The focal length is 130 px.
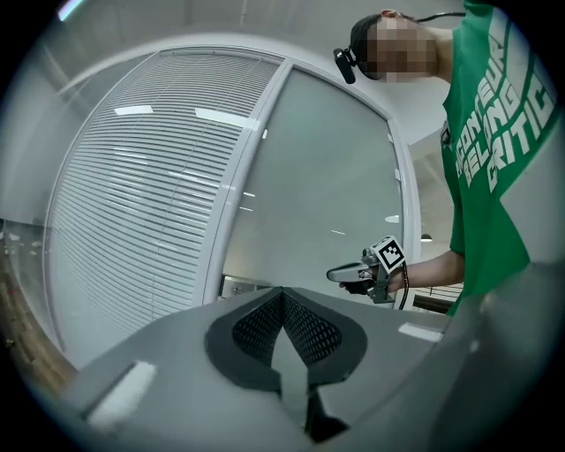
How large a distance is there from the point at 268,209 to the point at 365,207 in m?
0.434

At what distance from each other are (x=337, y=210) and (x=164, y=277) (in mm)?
635

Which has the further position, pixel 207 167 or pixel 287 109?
pixel 287 109

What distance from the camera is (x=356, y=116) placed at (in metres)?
0.630

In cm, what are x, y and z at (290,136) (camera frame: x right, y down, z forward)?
(2.9, -35.9, 48.9)

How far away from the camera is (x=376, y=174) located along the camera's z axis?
1.960 feet

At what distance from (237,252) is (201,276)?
126mm

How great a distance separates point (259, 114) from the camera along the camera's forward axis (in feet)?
1.393

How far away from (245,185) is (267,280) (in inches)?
12.56

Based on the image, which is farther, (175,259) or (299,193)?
(299,193)

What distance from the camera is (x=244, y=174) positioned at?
0.390 meters

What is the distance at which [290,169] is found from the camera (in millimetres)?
472

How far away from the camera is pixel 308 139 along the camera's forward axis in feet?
1.673

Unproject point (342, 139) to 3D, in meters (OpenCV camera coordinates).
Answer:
(0.294, -0.420, 0.564)

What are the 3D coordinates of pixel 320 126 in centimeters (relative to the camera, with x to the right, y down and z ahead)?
(18.1, -46.2, 53.9)

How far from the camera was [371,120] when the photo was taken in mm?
672

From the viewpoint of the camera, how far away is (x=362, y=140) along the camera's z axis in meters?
0.606

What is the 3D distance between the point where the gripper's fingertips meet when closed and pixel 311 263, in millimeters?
366

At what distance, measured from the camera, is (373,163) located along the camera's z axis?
60.3 cm

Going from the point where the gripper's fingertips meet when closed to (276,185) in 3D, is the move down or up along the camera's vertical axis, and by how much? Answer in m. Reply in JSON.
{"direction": "up", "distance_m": 0.185}

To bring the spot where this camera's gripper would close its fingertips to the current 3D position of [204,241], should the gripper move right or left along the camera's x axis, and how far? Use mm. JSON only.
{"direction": "left", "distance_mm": 225}

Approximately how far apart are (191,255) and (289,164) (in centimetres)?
44.5

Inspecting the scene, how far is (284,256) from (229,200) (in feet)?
0.806

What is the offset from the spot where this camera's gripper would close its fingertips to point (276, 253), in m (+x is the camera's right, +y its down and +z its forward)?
(-0.028, 0.046, 0.317)

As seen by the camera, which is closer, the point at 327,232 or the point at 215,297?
the point at 215,297
